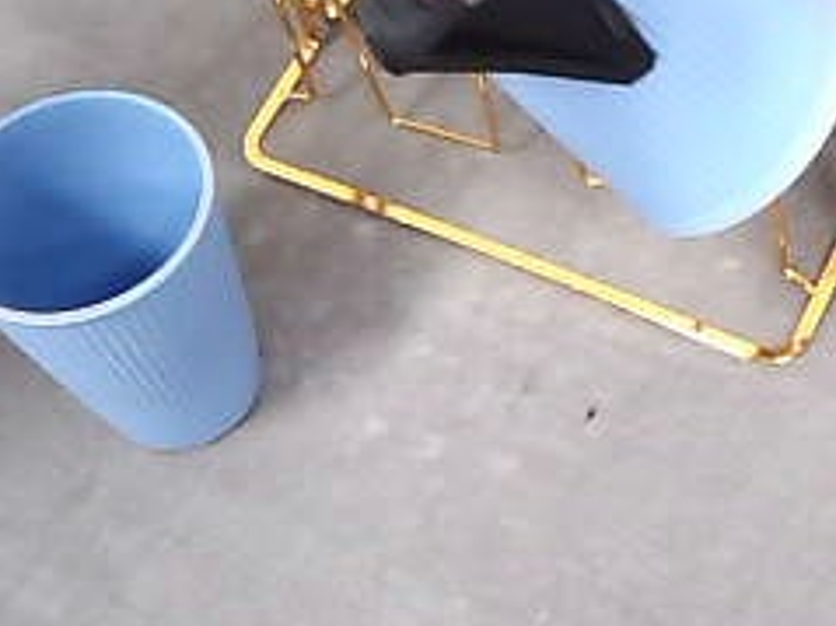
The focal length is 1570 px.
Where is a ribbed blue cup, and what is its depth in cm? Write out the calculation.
Pixel: (78, 236)
Edges: (35, 362), (209, 162)
Size in the image = sqrt((209 - 35)**2 + (362 - 162)**2) = 265 px
Physical size ~ 7.9 cm
Depth = focal length * physical size / size in the image = 1570 * 7.9 / 265 = 46.8 cm
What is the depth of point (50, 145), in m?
0.488
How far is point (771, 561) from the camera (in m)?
0.508
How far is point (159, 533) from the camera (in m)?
0.529
